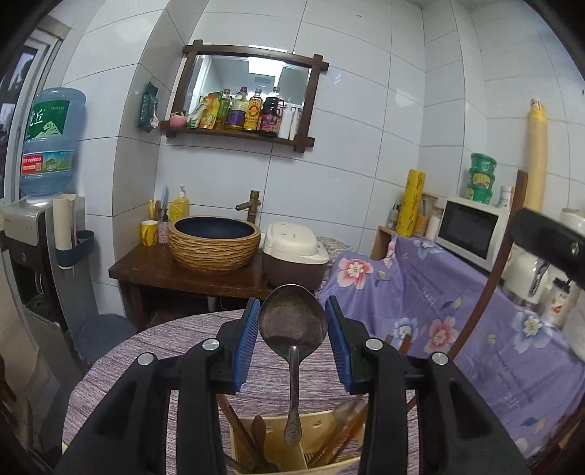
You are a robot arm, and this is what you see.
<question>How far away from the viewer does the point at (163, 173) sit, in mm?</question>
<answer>Depth: 970 millimeters.</answer>
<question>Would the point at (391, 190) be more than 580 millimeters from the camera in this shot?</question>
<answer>Yes</answer>
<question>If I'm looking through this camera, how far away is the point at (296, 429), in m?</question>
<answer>0.084 meters from the camera.</answer>
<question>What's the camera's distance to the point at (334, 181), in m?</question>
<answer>Roughly 1.150 meters from the viewpoint.</answer>
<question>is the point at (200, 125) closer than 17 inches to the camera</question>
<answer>No</answer>
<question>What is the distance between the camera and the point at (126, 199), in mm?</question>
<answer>Its depth is about 714 millimeters.</answer>
